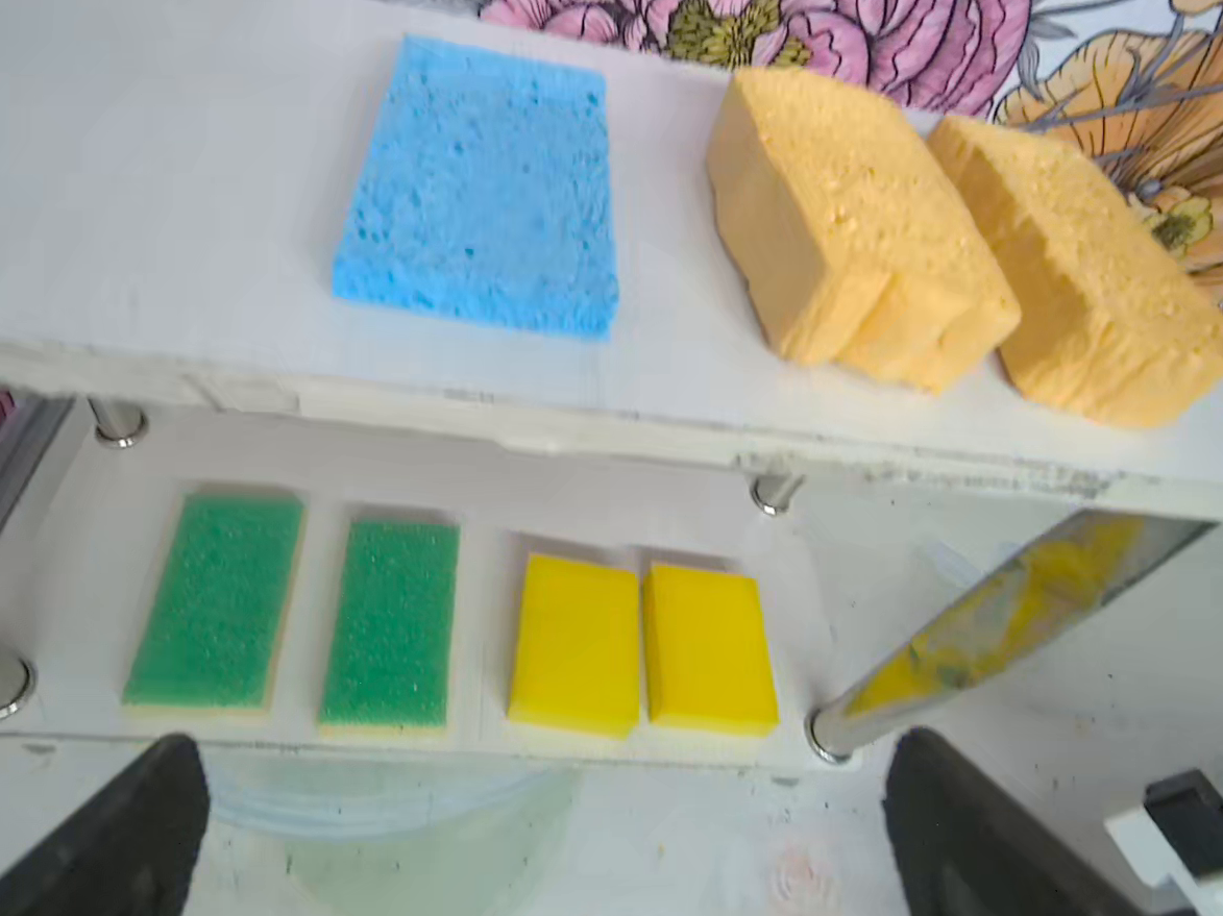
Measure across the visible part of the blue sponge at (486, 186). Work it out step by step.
True size: about 7.1 cm
Edge pixels: (365, 164), (609, 209)
Apparent size = sqrt((609 - 365)^2 + (209 - 164)^2) = 248 px
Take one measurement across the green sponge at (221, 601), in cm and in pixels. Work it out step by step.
True size: about 6.7 cm
Edge pixels: (158, 590), (282, 613)
Apparent size = sqrt((282 - 158)^2 + (613 - 590)^2) = 126 px
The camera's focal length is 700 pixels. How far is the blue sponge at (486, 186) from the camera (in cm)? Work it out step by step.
Distance = focal length * true size / apparent size = 700 * 7.1 / 248 = 20.0 cm
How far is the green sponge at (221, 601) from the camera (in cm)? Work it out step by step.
Distance = focal length * true size / apparent size = 700 * 6.7 / 126 = 37.2 cm
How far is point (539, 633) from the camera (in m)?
0.403
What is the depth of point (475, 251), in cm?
18.7
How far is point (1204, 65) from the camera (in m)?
0.452
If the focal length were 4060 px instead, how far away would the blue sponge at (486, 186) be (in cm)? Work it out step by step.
Distance = focal length * true size / apparent size = 4060 * 7.1 / 248 = 116.2 cm
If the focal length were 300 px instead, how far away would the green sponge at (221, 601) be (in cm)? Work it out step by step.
Distance = focal length * true size / apparent size = 300 * 6.7 / 126 = 16.0 cm
